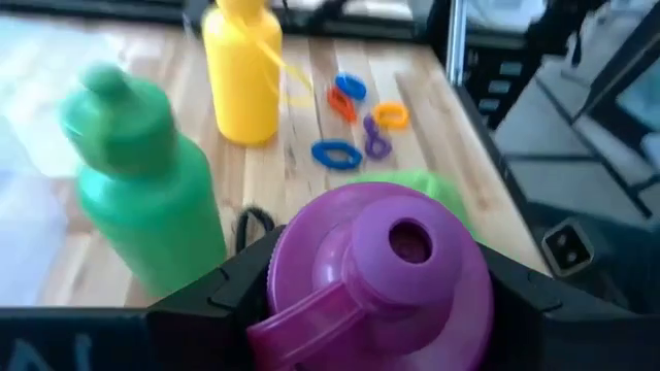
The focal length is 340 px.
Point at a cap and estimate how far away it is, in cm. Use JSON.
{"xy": [376, 270], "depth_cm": 5.8}
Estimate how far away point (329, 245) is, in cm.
7.1
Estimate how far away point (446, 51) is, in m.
0.576
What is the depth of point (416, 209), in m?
0.064
